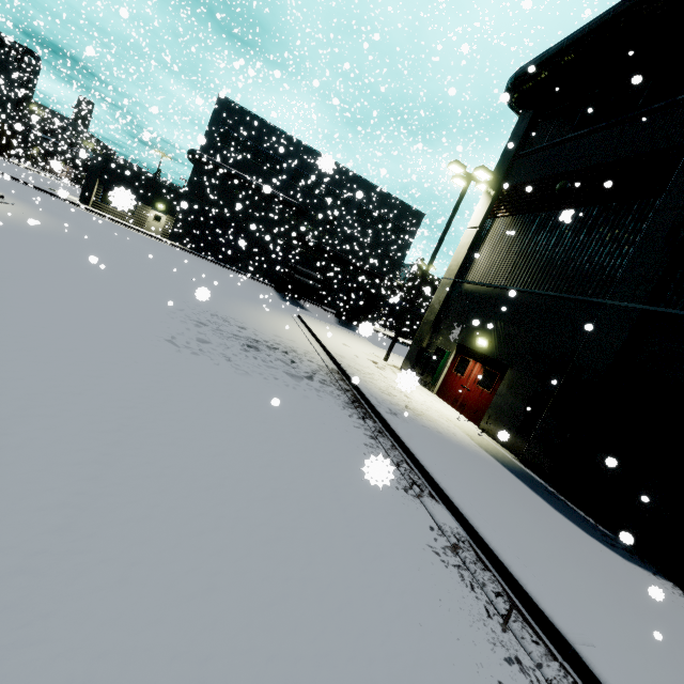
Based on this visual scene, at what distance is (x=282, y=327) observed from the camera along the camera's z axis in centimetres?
1587

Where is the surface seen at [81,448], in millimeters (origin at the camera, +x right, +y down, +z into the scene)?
(-2724, 1113, 3580)

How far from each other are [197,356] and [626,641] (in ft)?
26.5

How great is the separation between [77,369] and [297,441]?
11.3 ft

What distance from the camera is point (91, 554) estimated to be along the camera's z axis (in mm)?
2600

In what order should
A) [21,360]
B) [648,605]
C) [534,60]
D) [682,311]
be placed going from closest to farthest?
[21,360], [648,605], [682,311], [534,60]

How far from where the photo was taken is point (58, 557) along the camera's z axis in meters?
2.48

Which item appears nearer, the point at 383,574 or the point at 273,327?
the point at 383,574

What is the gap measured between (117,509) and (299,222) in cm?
3804

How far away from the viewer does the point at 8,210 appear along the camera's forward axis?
14820 millimetres

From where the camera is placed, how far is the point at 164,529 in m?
3.08

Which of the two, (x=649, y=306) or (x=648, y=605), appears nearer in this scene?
(x=648, y=605)

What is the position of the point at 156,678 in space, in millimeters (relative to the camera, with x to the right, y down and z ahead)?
(-1126, 2040, 2076)

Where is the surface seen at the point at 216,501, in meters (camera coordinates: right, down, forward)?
(-1.35, 1.71, 3.67)

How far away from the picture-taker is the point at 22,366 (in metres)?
4.52

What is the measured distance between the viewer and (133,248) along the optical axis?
1997 cm

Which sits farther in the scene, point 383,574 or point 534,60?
point 534,60

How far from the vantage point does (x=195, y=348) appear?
26.2ft

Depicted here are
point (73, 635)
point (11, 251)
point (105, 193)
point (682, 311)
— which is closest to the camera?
point (73, 635)

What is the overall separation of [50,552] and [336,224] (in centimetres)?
3958

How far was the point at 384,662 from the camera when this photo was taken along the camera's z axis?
2764 mm

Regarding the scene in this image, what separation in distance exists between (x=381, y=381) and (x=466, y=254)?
749 cm

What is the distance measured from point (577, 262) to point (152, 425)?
1187cm
